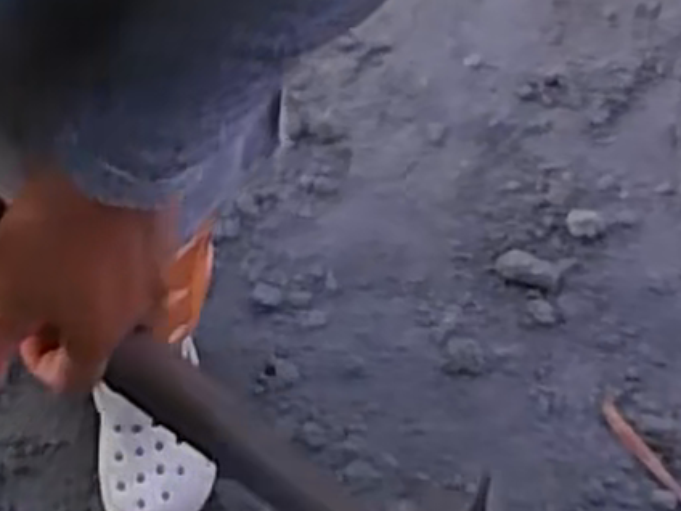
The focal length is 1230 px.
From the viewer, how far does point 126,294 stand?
18.88 inches

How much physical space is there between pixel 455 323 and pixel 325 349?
0.14 meters

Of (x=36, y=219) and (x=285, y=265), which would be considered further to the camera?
(x=285, y=265)

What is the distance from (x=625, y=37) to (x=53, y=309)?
3.338 feet

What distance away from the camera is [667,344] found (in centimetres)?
126.6

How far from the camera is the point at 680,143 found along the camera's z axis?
4.364 feet

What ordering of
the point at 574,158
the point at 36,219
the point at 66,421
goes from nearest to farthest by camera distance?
the point at 36,219
the point at 66,421
the point at 574,158

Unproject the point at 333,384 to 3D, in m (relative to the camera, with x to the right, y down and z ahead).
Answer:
(-0.008, 0.129, 1.231)

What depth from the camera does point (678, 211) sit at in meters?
1.31

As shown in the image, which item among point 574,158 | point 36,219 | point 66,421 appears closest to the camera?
point 36,219

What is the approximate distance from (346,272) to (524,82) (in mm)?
290

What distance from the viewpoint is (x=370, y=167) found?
1299 millimetres

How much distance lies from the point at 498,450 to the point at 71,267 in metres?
0.83

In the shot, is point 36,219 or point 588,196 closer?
point 36,219

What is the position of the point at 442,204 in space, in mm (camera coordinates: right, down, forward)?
(106, -53, 1295)

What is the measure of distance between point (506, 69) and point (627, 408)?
0.38 metres

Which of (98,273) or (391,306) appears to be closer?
(98,273)

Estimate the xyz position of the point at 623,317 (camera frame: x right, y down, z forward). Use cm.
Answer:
(28.5, 6.2, 127.0)

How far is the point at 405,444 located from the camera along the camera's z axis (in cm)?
121.3

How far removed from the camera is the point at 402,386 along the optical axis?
4.058ft

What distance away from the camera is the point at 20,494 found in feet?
3.79

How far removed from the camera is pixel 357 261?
1.28 m

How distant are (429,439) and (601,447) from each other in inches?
6.61
